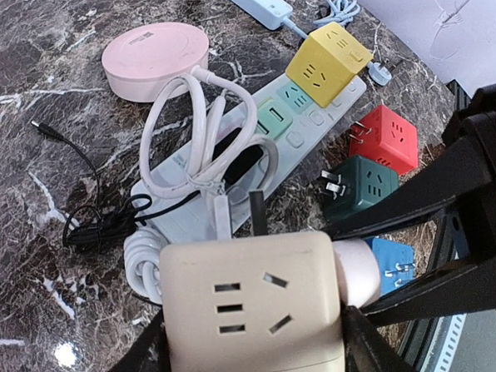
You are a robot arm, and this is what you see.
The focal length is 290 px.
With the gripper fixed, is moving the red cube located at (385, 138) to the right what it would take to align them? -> No.
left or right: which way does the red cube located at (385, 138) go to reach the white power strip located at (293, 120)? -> left
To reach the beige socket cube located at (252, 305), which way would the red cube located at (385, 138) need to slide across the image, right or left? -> left
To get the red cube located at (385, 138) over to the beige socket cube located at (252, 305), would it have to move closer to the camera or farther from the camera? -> closer
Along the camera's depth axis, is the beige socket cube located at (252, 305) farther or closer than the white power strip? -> closer
